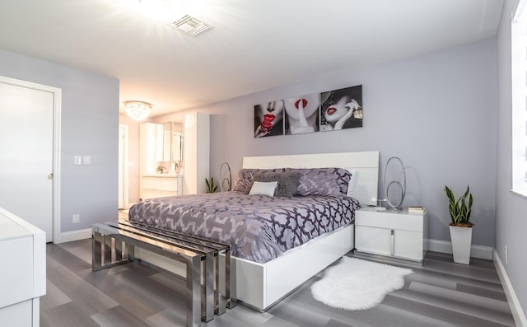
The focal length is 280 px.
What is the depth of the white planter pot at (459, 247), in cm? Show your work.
Endpoints: (461, 226), (458, 263)
True size ≈ 38.4 cm
Apparent size = √((461 − 458)² + (263 − 226)²) = 37 px
Depth = focal length × true size / apparent size = 280 × 38.4 / 37 = 290.6 cm
